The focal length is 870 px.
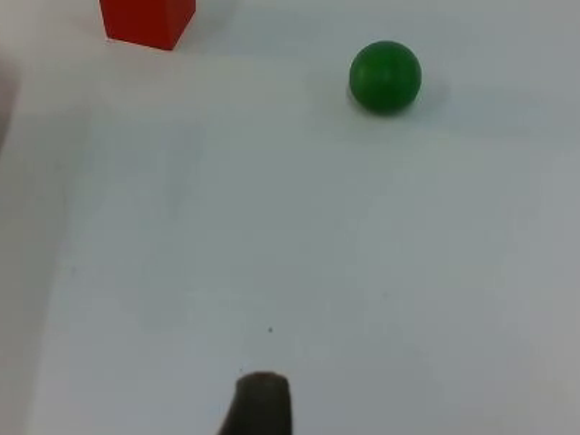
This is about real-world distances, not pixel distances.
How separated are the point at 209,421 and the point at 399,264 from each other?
0.132 m

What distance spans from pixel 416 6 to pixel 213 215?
228 mm

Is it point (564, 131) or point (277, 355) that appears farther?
point (564, 131)

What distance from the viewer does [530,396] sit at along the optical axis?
1.376 ft

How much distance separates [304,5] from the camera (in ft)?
1.997

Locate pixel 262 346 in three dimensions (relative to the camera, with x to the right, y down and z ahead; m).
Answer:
(-0.014, 0.064, 0.435)

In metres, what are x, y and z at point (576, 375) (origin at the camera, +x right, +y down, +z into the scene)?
(0.135, 0.075, 0.427)

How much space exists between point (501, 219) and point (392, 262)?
0.225 feet

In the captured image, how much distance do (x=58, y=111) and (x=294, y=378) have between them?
9.25 inches

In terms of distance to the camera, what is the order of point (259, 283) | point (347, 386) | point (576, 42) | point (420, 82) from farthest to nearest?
point (576, 42)
point (420, 82)
point (259, 283)
point (347, 386)

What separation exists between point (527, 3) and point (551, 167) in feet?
0.502

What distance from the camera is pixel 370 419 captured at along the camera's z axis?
1.349ft

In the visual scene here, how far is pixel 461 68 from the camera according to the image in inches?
22.31

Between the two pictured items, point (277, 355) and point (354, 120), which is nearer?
point (277, 355)

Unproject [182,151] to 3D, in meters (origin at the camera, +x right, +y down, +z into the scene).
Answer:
(-0.064, -0.039, 0.519)

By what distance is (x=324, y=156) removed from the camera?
517mm

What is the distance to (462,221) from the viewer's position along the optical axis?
48.6cm

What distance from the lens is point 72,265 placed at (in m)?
0.465

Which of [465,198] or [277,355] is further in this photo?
[465,198]

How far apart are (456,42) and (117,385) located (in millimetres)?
319

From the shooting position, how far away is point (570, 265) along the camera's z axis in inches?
18.42

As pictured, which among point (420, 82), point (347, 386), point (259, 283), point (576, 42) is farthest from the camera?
point (576, 42)

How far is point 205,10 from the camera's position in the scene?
23.77 inches
